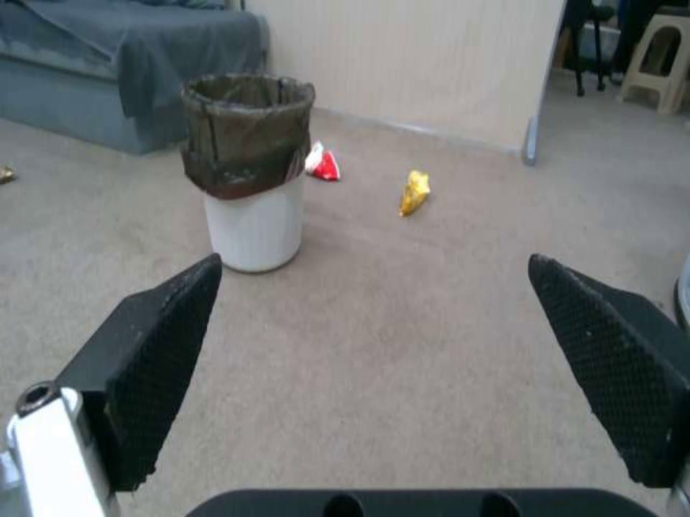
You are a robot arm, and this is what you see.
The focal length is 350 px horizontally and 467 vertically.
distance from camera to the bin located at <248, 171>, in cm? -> 62.8 centimeters.
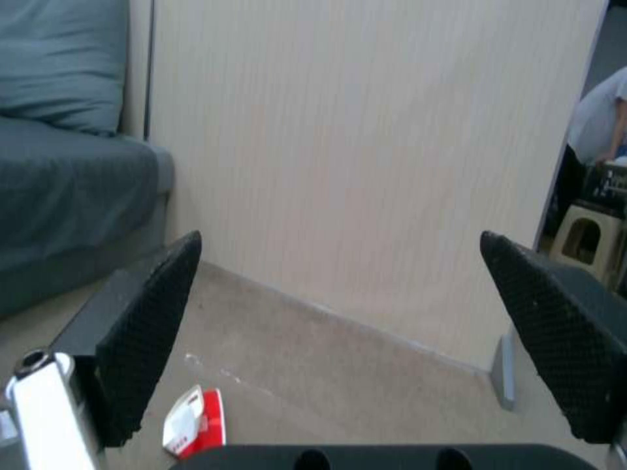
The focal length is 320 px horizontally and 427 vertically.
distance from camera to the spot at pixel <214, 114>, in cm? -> 111.2 centimeters.
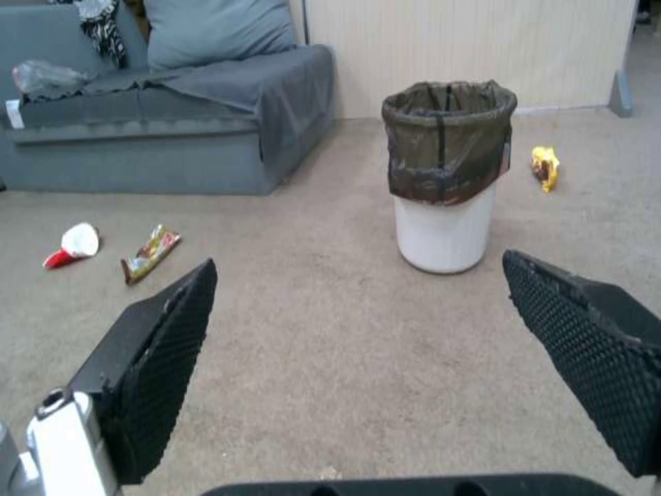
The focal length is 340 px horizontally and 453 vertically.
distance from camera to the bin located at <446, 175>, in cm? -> 64.6 centimeters.
